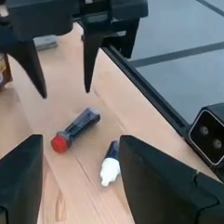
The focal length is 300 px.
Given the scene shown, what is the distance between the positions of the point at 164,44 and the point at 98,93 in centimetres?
186.7

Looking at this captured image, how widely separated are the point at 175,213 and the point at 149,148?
27 millimetres

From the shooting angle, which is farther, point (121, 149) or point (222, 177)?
point (222, 177)

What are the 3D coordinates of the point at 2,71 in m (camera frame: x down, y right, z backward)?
(-0.047, -0.125, -0.326)

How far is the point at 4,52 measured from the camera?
0.278 metres

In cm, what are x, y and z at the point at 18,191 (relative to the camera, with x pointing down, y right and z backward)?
(1.8, -2.1, -6.6)

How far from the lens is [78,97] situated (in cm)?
37.7

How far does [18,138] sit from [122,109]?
0.130m

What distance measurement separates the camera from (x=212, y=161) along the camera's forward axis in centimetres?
31.5

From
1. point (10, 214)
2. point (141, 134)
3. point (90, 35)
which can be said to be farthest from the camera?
point (141, 134)

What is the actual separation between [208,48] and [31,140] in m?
2.235

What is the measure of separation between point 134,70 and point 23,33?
9.29 inches

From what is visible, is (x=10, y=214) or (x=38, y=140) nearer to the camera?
(x=10, y=214)

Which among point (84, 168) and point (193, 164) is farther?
point (193, 164)

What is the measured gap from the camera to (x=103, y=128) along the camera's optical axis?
0.344 metres

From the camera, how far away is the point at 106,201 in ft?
0.915

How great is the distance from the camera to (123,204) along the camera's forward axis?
0.281m

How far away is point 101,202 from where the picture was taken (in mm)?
277

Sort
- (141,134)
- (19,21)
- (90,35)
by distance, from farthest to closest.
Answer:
(141,134)
(90,35)
(19,21)

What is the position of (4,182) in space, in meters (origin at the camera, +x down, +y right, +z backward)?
(0.017, -0.025, -0.068)

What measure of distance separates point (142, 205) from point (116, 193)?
0.203 meters

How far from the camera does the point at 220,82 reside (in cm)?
191.7

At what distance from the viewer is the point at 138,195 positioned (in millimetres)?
91
